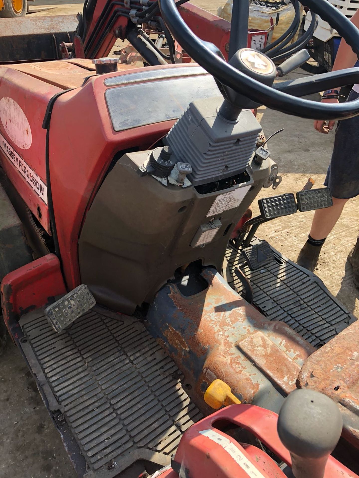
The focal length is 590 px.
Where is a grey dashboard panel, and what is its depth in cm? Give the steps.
Position in the image: (156, 98)
Endpoints: (108, 111), (216, 84)
Size in the image = √((216 − 108)² + (111 − 84)²) = 111 px
True size ≈ 33.6 cm
Depth = focal length × true size / size in the image = 590 × 33.6 / 111 = 178.6 cm
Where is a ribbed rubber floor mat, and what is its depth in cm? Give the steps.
Position in the image: (292, 297)
Endpoints: (226, 253), (341, 329)
Size in the image = √((341 − 226)² + (329 − 253)²) = 138 px
True size ≈ 52.9 cm
Depth = focal length × true size / size in the image = 590 × 52.9 / 138 = 226.2 cm
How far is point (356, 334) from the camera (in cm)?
146.8
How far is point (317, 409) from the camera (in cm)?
114.7
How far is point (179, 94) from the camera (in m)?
1.829
